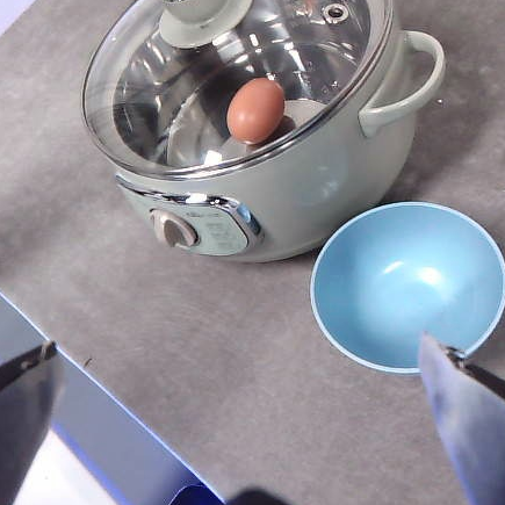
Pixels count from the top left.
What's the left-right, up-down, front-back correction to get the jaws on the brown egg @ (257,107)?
10 mm right, 31 mm up and 315 mm forward
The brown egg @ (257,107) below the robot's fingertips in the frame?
no
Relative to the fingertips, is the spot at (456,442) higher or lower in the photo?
lower
